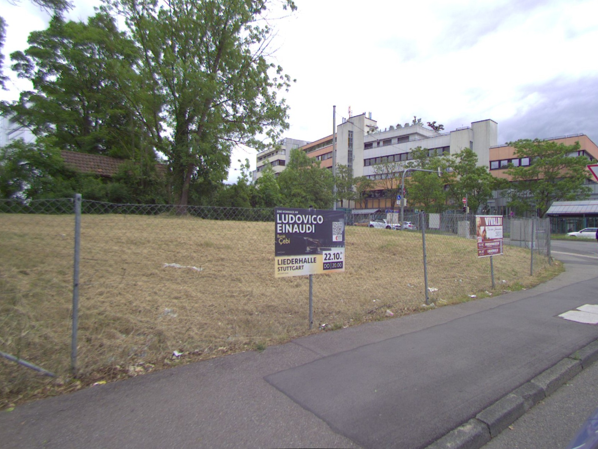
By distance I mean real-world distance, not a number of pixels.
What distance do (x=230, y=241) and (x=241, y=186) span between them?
766 inches

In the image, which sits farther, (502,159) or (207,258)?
(502,159)

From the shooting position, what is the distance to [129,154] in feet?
87.3

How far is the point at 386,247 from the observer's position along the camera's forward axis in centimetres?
1125

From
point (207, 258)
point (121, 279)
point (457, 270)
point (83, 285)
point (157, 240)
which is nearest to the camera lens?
point (83, 285)

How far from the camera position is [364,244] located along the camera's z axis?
1149cm

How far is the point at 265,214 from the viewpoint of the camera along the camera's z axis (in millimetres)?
29217

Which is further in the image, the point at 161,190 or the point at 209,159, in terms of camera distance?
the point at 161,190

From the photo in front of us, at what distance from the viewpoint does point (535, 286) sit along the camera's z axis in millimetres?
7811

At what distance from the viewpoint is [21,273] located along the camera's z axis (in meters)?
4.86

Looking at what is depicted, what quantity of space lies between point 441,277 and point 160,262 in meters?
5.99

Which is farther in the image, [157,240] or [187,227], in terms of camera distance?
[187,227]

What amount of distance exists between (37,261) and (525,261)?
11.7 meters

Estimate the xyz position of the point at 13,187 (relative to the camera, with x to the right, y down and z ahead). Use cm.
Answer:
(-1495, -187, 2001)

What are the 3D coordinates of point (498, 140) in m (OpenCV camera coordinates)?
(37.05, -14.95, 67.16)

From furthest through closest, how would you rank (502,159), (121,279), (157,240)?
1. (502,159)
2. (157,240)
3. (121,279)

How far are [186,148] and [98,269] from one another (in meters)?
12.8

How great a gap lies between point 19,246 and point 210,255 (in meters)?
3.22

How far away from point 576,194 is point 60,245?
56191 millimetres

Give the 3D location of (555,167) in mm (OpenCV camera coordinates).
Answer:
(35046, -7489, 49159)

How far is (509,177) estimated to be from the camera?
205 ft

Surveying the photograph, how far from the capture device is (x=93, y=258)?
20.9 feet

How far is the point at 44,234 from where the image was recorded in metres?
7.59
